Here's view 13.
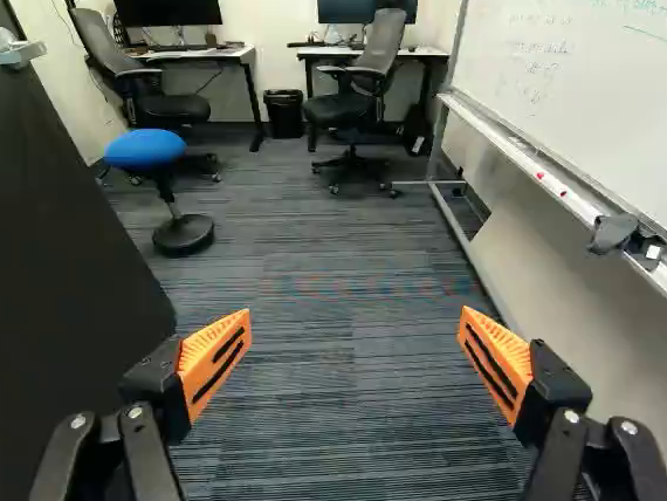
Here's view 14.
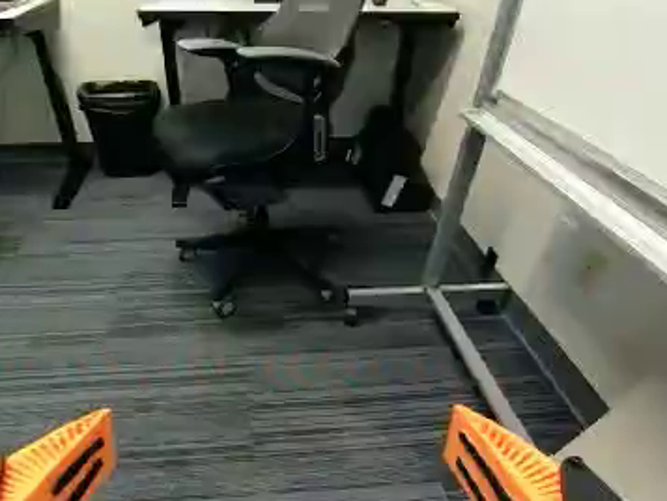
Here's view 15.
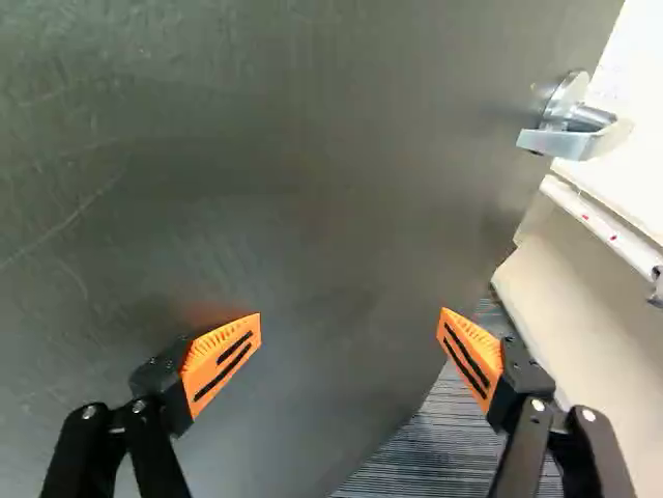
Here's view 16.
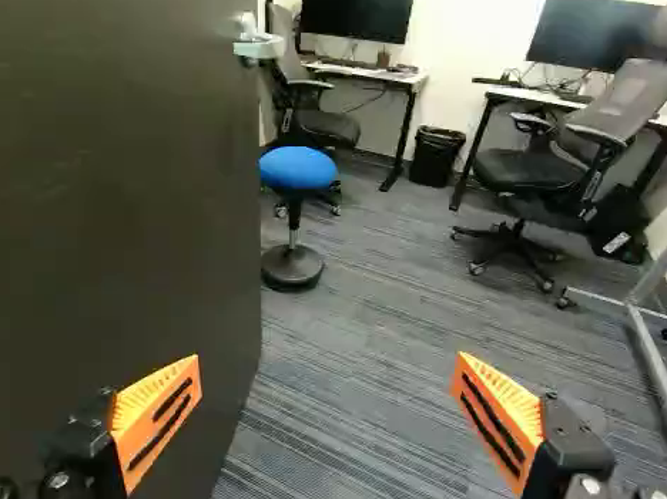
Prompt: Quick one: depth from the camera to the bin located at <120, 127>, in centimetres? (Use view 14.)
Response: roughly 215.9 centimetres

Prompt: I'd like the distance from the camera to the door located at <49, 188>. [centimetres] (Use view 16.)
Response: roughly 25.2 centimetres

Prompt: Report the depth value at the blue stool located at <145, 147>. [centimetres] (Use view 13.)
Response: roughly 120.7 centimetres

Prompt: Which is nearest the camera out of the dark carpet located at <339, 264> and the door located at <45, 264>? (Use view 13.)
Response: the door

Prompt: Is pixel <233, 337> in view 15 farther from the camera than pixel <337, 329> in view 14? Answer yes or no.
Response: no

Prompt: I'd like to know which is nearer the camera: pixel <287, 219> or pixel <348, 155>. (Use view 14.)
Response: pixel <287, 219>

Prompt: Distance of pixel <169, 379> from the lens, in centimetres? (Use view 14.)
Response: roughly 118.2 centimetres

